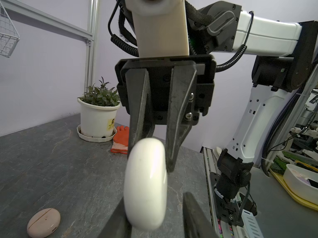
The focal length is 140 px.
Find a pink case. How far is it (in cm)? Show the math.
Location: (43, 223)
Edges: (36, 213), (51, 233)
Size in the image = sqrt((51 - 36)^2 + (233 - 213)^2) = 25 px
True size: about 4.8 cm
Depth = focal length * true size / size in the image = 140 * 4.8 / 25 = 26.9 cm
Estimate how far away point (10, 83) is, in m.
0.485
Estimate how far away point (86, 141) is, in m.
0.561
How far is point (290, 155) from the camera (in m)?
0.853
